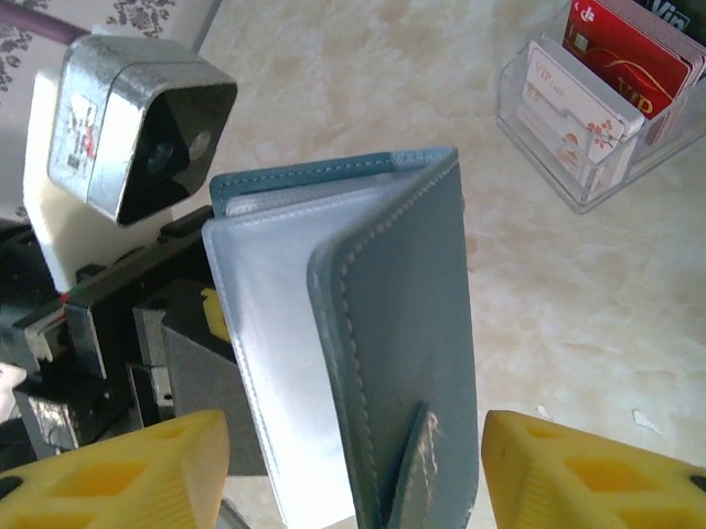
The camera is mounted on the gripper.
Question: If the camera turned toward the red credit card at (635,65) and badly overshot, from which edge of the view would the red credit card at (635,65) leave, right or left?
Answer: left

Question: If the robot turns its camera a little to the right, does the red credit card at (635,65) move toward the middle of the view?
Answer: yes

